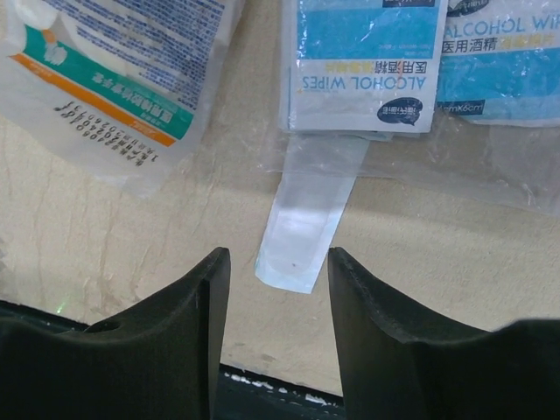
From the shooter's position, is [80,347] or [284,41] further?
[284,41]

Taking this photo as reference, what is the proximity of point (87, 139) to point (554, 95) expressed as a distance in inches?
6.74

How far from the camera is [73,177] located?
203 millimetres

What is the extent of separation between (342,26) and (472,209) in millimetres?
93

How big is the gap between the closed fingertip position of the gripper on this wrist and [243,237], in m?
0.049

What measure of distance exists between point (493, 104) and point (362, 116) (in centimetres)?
4.5

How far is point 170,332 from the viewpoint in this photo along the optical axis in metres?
0.071

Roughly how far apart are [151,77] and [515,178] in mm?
152

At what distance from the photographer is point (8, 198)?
22.2cm

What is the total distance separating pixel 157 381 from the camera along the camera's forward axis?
63mm

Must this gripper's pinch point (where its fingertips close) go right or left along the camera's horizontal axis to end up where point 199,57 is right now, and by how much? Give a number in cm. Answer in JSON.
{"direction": "left", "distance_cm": 3.0}

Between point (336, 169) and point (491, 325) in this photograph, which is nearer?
point (336, 169)

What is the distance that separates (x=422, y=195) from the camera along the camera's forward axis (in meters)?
0.162

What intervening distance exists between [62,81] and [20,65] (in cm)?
1.9

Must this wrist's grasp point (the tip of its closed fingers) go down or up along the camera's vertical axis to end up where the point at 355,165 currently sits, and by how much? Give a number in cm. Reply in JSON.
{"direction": "up", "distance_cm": 3.6}

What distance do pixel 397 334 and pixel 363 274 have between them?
0.150ft

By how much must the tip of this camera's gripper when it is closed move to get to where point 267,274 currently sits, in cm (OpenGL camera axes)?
(-0.6, -1.6, -4.8)

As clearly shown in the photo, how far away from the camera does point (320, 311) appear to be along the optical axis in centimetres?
20.8

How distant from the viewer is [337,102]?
5.32 inches

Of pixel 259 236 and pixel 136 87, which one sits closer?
pixel 136 87

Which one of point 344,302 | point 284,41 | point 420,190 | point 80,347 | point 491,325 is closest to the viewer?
point 80,347

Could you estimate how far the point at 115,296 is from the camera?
0.797 ft

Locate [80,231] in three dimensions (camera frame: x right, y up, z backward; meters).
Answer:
(-0.117, -0.013, -0.222)

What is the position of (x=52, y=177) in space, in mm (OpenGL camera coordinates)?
(-123, 18, -206)

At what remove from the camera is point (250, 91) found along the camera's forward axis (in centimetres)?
15.7

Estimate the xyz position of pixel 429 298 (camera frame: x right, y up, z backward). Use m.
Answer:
(0.074, -0.044, -0.187)

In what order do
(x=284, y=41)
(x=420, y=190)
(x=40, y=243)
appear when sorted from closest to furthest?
(x=284, y=41) → (x=420, y=190) → (x=40, y=243)
